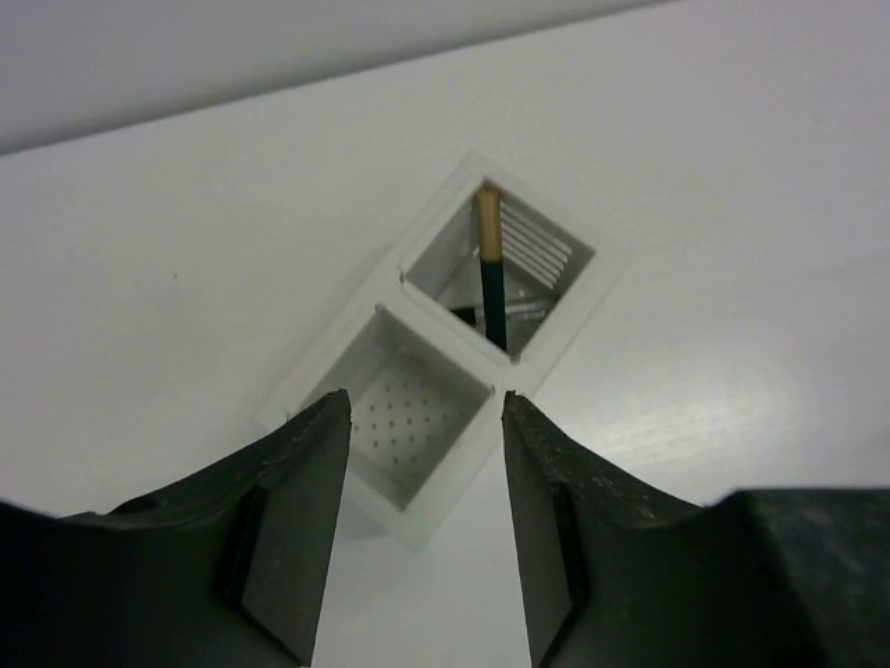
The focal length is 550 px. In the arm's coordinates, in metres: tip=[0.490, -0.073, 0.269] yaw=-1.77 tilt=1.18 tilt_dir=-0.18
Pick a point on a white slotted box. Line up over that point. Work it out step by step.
White slotted box: pixel (424, 379)
Where the gripper would land: (446, 449)
Offset right in the picture ≈ -0.020 m
Offset up in the picture ≈ 0.058 m
Picture right, in the arm's axes = (cos(yaw), sin(yaw)) = (cos(-1.77), sin(-1.77)) = (-0.198, -0.980)
Picture up, in the arm's axes = (-sin(yaw), cos(yaw)) = (0.980, -0.198)
Move = offset right × picture right + offset up × picture up = -0.020 × (-0.198, -0.980) + 0.058 × (0.980, -0.198) = (0.061, 0.008) m
Target = tip + move = (0.490, -0.073) + (0.061, 0.008) = (0.551, -0.065) m
Distance to move = √(0.061² + 0.008²) = 0.062 m
Lined up before moving (within 0.02 m)? 0.062 ≥ 0.02, so no
